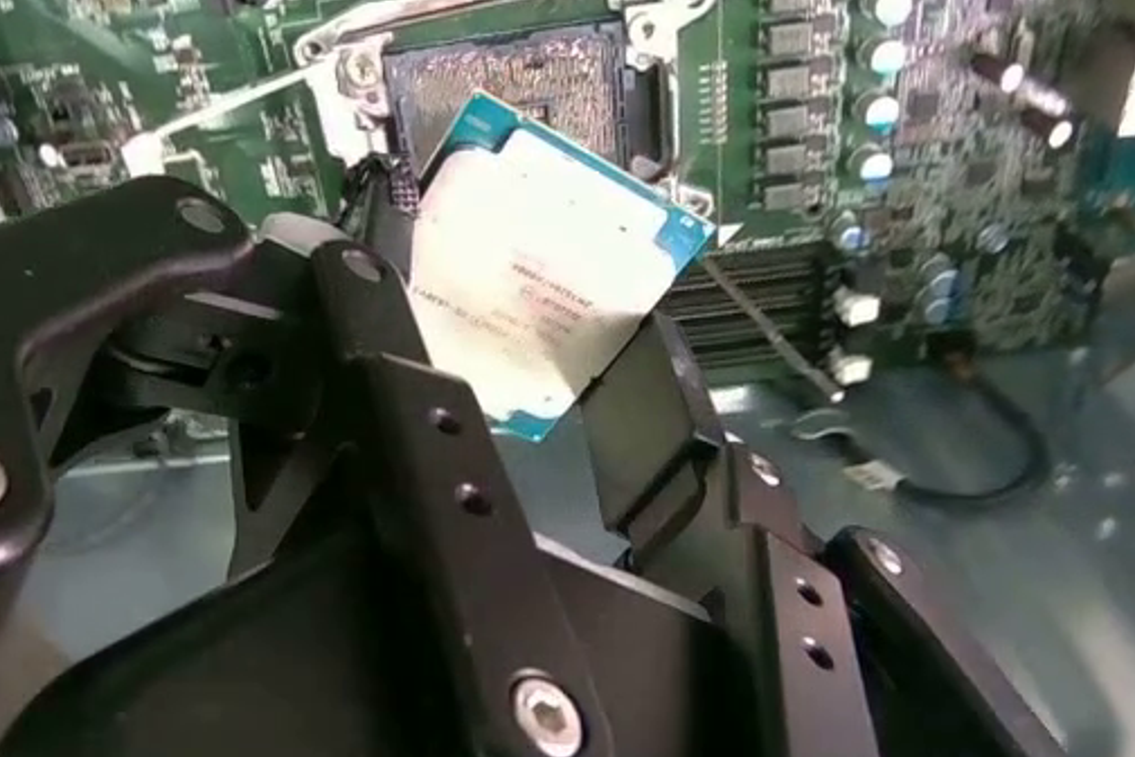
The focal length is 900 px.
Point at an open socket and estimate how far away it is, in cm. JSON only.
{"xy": [512, 68], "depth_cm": 22.3}
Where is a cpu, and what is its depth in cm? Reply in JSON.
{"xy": [543, 251], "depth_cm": 14.8}
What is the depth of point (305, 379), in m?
0.112
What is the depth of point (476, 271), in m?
0.150
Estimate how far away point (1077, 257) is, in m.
0.239
